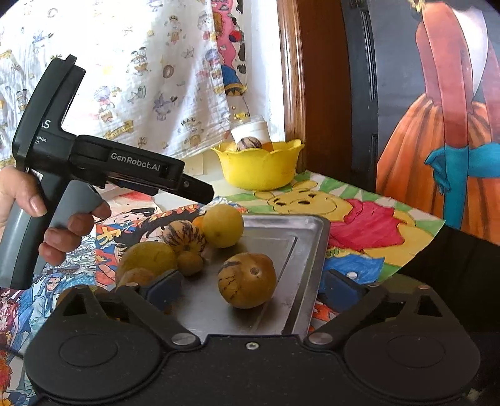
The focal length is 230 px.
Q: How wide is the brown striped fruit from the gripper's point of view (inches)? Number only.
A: 2
